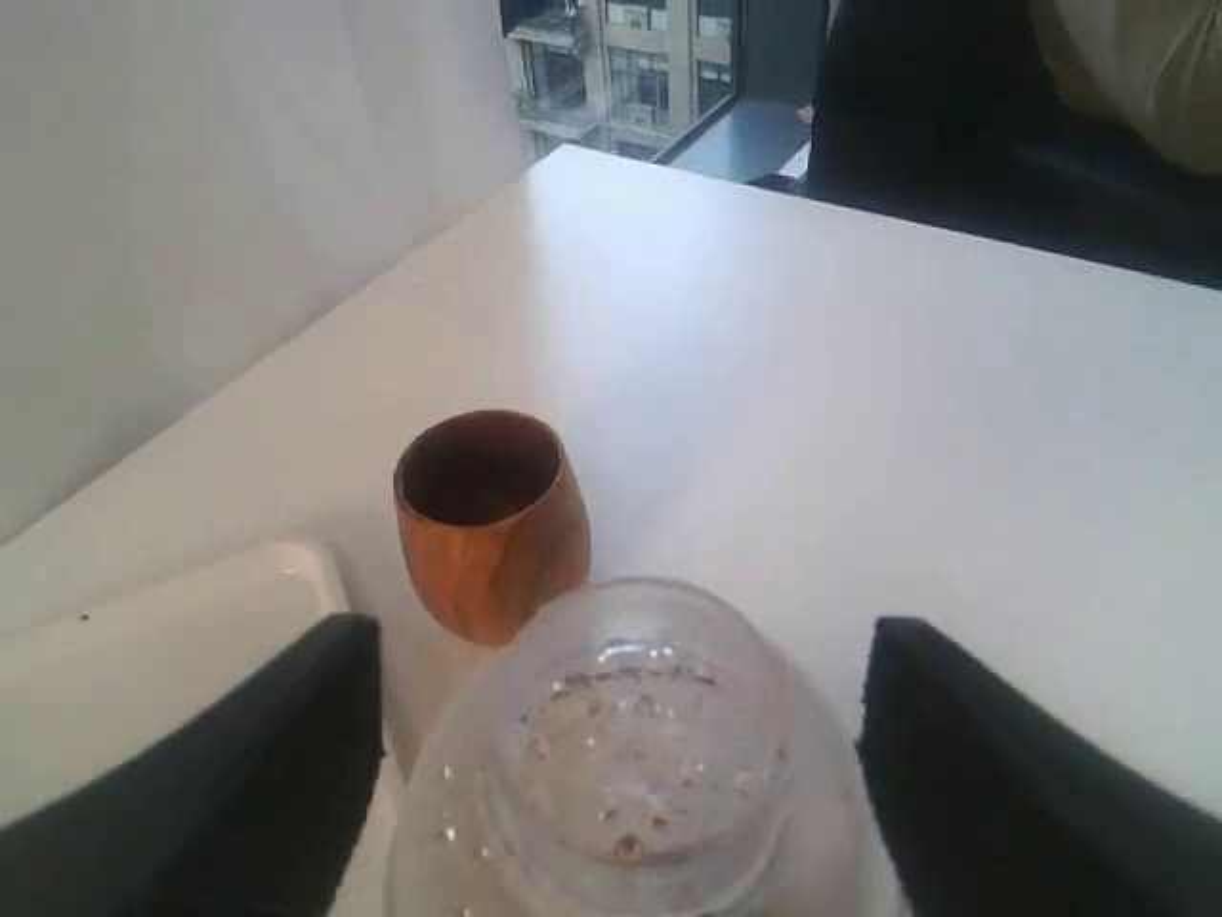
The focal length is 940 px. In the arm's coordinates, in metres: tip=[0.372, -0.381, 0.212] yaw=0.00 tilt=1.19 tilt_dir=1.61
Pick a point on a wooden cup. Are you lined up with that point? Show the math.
Wooden cup: at (520, 562)
Where the gripper would land if lowered straight down: below the image
Offset right in the image ≈ -0.048 m
Offset up in the image ≈ 0.156 m
Image right, in the arm's axes = (cos(yaw), sin(yaw)) = (cos(0.00), sin(0.00)) = (1.000, 0.000)
Image up, in the arm's axes = (-sin(yaw), cos(yaw)) = (0.000, 1.000)
Move = offset right × image right + offset up × image up = -0.048 × (1.000, 0.000) + 0.156 × (0.000, 1.000) = (-0.048, 0.156) m
Target = tip + move = (0.372, -0.381) + (-0.048, 0.156) = (0.324, -0.225) m
Distance to move = √((-0.048)² + 0.156²) = 0.163 m
Lined up (within 0.02 m)? 0.163 ≥ 0.02, so no
